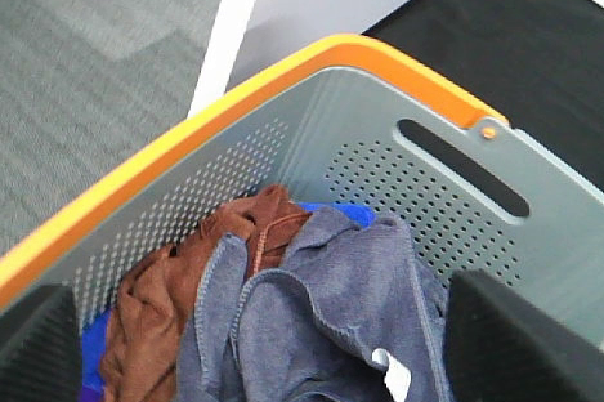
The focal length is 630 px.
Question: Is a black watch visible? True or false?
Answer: False

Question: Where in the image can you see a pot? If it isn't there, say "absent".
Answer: absent

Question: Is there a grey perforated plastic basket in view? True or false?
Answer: True

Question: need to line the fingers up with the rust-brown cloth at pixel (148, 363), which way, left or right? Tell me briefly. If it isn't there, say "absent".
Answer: left

